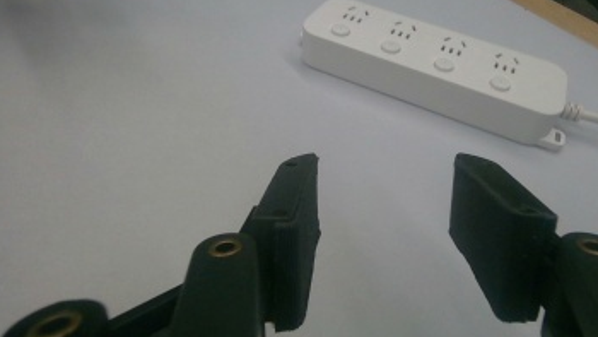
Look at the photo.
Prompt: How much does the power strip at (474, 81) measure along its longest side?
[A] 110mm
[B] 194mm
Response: B

